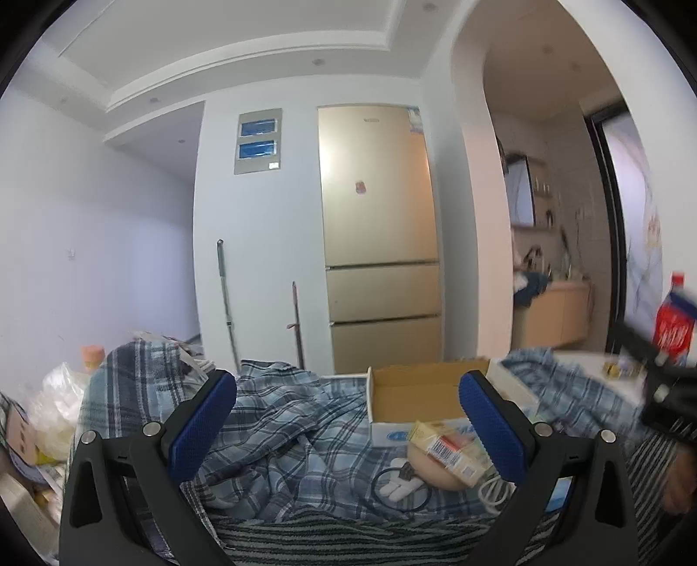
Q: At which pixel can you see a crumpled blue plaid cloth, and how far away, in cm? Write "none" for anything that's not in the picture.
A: (279, 440), 28.1 cm
